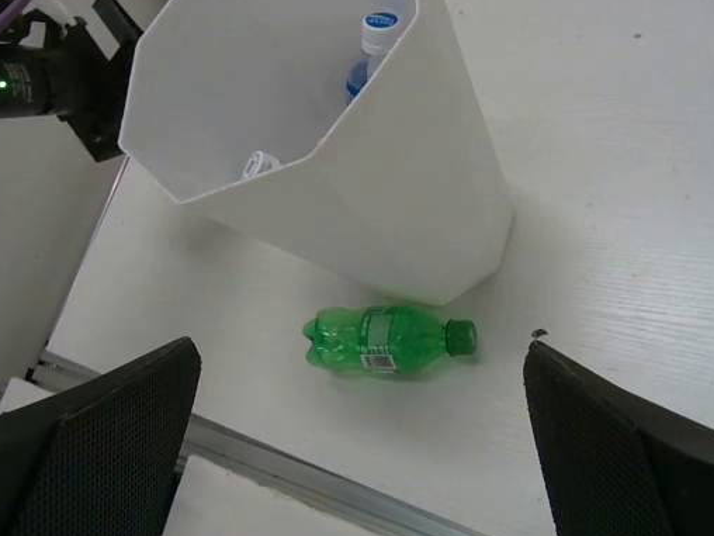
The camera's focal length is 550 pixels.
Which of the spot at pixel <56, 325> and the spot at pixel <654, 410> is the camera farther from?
The spot at pixel <56, 325>.
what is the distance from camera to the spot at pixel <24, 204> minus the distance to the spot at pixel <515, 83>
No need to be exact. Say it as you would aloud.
Two hundred seventy-six millimetres.
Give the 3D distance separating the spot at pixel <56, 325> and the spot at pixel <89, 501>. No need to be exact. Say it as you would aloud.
Eight hundred thirty-five millimetres.
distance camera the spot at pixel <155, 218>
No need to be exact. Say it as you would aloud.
Seven hundred ninety-five millimetres.
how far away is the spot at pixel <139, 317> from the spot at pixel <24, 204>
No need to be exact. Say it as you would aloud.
Two hundred eighty-eight millimetres.
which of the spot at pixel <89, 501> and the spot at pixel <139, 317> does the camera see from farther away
The spot at pixel <139, 317>.
